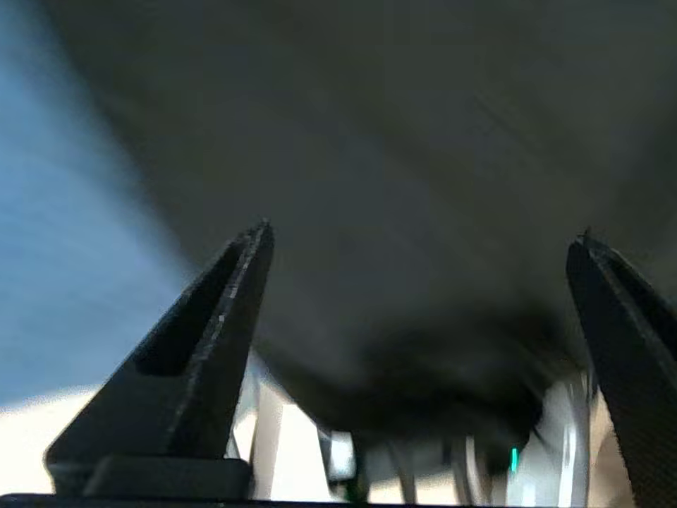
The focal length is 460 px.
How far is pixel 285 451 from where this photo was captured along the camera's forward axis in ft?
2.158

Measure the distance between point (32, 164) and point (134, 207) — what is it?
32 mm

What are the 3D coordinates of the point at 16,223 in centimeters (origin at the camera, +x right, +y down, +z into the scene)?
(-10.8, -1.0, 16.5)

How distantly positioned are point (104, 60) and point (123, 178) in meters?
0.038

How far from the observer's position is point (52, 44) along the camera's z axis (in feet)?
0.477

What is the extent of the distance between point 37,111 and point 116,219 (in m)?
0.041

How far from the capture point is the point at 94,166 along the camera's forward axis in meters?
0.162

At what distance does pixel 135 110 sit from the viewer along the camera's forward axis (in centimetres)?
15.6

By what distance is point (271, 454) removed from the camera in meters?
0.661

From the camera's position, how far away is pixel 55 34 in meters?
0.144

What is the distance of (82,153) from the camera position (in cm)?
16.0

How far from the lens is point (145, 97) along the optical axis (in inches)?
6.09

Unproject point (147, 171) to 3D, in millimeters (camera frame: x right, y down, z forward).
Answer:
(-66, -29, 167)

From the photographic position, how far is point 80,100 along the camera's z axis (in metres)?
0.153

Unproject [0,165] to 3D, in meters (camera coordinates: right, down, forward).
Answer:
(-0.108, -0.028, 0.158)
